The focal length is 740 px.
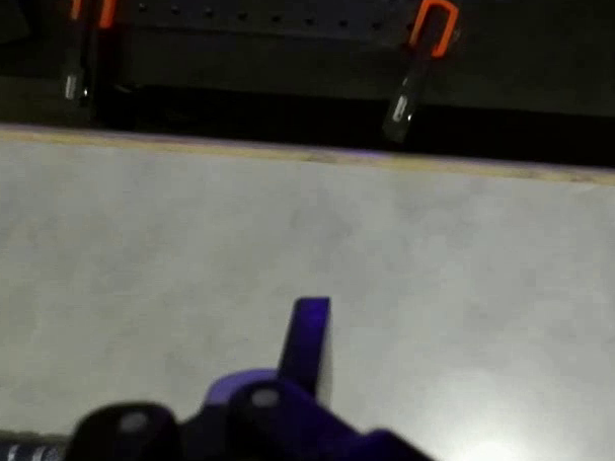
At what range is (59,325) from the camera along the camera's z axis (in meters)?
0.60

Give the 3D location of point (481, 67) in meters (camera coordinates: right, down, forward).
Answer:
(0.131, -0.123, 0.550)

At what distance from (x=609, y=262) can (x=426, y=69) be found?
0.20 m

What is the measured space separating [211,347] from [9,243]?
17.1cm

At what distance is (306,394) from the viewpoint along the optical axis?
12.0 centimetres

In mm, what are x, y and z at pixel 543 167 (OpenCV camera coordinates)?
(174, -47, 533)

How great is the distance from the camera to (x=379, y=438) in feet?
0.32

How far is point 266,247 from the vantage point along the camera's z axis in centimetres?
57.0

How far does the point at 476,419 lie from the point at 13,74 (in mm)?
445

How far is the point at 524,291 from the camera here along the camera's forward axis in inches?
21.40

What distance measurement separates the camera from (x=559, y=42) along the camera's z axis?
1.775 feet

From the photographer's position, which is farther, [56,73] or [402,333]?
[56,73]

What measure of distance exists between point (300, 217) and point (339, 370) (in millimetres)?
121

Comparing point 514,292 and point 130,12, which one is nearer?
point 514,292

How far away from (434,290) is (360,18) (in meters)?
0.21

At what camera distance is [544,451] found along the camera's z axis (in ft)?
1.81

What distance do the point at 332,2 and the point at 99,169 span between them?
0.704 ft

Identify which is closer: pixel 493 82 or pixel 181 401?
pixel 493 82

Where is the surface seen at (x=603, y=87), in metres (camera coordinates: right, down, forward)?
(0.223, -0.108, 0.540)

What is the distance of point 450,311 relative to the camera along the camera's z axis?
1.815 feet

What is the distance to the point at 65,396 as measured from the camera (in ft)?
1.98
